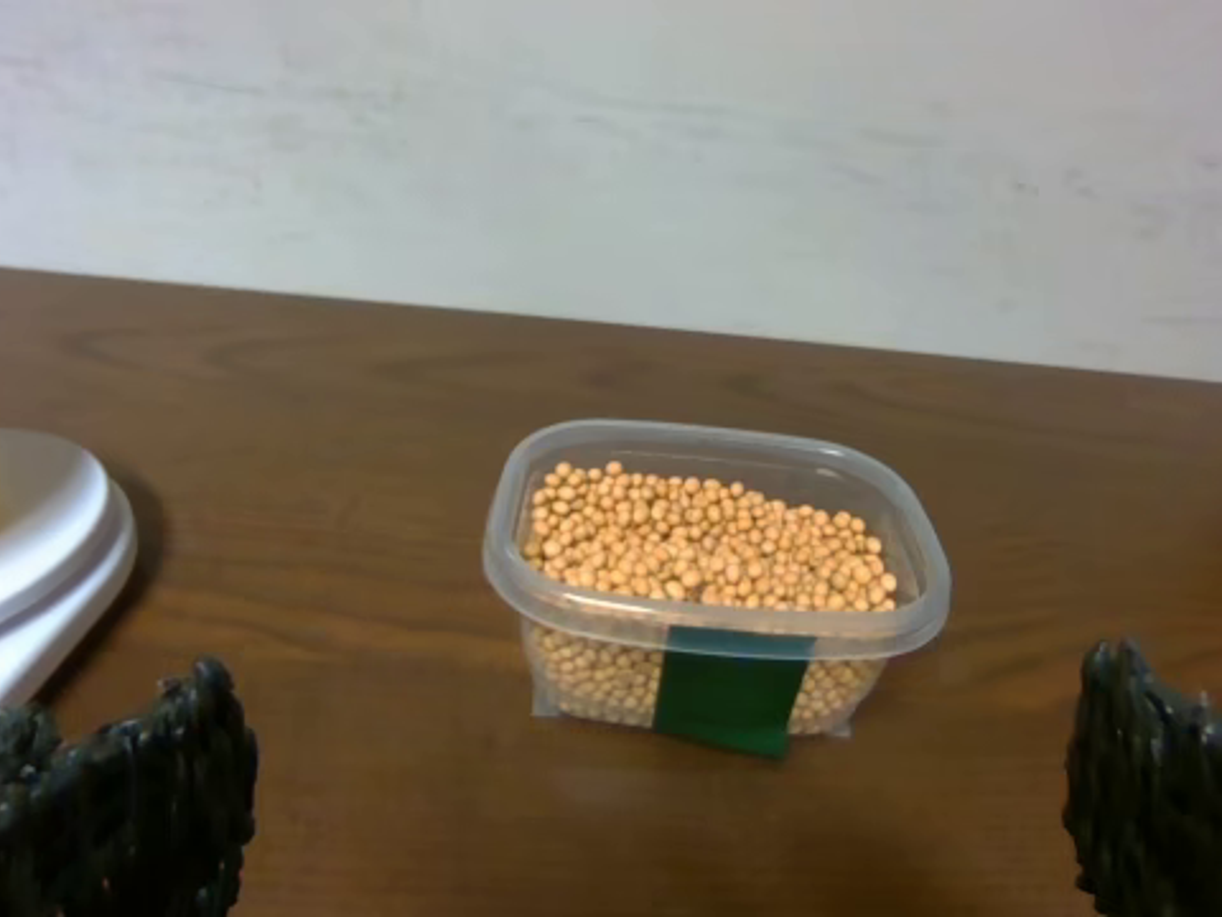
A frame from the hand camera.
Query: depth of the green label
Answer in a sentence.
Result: The depth is 27.5 cm.
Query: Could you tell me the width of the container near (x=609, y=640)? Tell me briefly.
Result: About 15.1 cm.
